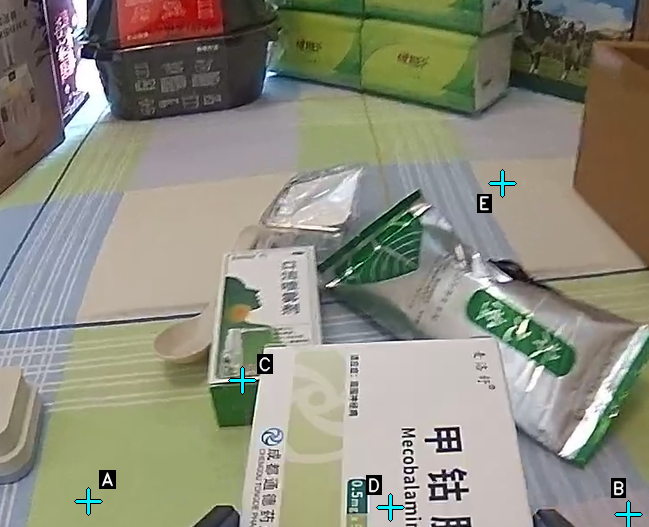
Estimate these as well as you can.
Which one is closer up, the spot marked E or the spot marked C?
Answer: The spot marked C.
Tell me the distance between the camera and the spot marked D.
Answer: Roughly 5.6 inches.
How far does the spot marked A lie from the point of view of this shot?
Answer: Roughly 11.1 inches.
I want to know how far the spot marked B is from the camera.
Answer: Roughly 10.2 inches.
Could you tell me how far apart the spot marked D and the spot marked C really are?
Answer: Roughly 6.7 inches.
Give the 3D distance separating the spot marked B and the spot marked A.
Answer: Roughly 9.8 inches.
